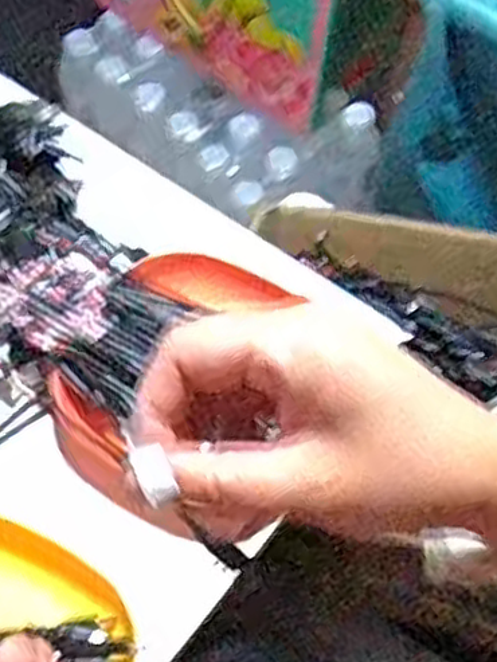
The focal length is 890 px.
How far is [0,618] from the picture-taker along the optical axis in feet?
1.358

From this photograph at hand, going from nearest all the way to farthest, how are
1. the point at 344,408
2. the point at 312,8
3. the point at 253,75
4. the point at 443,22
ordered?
1. the point at 344,408
2. the point at 443,22
3. the point at 312,8
4. the point at 253,75

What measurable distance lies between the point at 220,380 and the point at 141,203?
0.322 m

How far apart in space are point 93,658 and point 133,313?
177mm

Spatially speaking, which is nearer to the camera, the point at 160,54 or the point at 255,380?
the point at 255,380

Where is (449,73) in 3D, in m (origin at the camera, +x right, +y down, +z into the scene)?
(0.154, -0.197, 0.711)

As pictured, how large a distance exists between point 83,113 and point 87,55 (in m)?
0.064

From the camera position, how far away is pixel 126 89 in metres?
1.032

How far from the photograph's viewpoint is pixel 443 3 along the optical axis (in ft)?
2.161

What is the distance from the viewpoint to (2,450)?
468 millimetres

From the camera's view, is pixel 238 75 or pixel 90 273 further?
pixel 238 75

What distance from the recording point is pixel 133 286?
19.24 inches

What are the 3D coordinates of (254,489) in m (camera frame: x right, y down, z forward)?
(0.002, 0.049, 0.270)

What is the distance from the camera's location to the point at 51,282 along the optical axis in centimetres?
47.4

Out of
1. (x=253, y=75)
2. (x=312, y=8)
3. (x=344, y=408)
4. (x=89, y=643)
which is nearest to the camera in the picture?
(x=344, y=408)

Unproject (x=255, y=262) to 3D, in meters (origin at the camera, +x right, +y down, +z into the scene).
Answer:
(0.004, -0.042, 0.555)

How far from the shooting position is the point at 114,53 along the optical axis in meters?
1.037

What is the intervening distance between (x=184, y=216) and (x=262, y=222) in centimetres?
19.2

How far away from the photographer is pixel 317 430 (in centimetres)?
27.1

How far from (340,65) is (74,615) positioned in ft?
2.243

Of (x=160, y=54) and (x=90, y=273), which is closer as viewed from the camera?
(x=90, y=273)

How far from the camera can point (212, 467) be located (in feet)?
0.899

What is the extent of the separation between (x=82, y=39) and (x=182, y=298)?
0.655 meters
